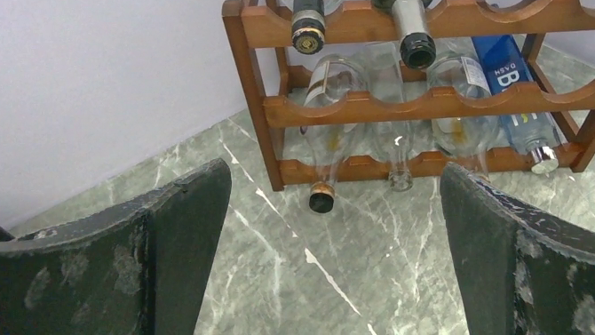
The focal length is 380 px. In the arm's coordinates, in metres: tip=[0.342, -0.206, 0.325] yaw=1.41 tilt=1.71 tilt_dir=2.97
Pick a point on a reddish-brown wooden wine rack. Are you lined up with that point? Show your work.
Reddish-brown wooden wine rack: at (347, 23)
Where the gripper would land if lowered straight down: below the image
Offset right in the image ≈ 0.001 m
Offset up in the image ≈ 0.226 m
Image right, in the arm's axes = (cos(yaw), sin(yaw)) = (cos(1.41), sin(1.41)) = (0.160, 0.987)
Image up, in the arm's axes = (-sin(yaw), cos(yaw)) = (-0.987, 0.160)
Move = offset right × image right + offset up × image up = 0.001 × (0.160, 0.987) + 0.226 × (-0.987, 0.160) = (-0.223, 0.037) m
Goal = tip + move = (0.342, -0.206) + (-0.223, 0.037) = (0.119, -0.169) m
Distance to move = √((-0.223)² + 0.037²) = 0.226 m
Lined up (within 0.02 m)? 0.226 ≥ 0.02, so no
